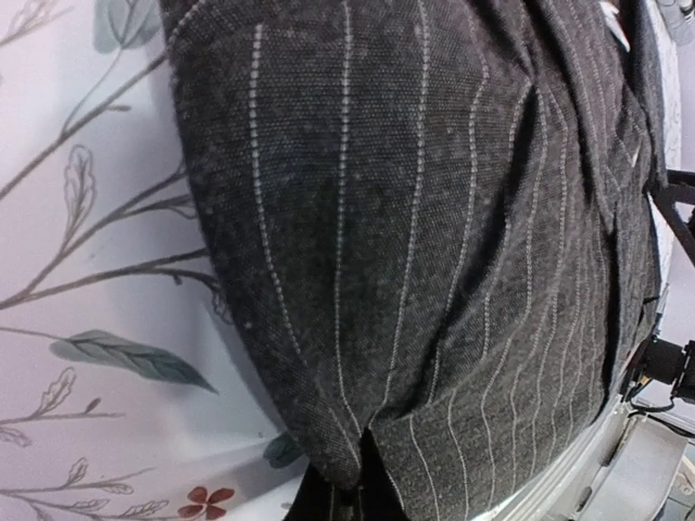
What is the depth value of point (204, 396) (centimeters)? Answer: Its depth is about 7.2 centimeters.
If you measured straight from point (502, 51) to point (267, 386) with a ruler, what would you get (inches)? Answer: The distance is about 4.3 inches.
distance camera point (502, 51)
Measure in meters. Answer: It's 0.091 meters away.
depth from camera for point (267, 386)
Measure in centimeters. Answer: That's 7.6 centimeters.
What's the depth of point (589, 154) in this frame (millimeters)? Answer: Somewhere near 130 millimeters.
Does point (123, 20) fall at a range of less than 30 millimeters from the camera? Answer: No.
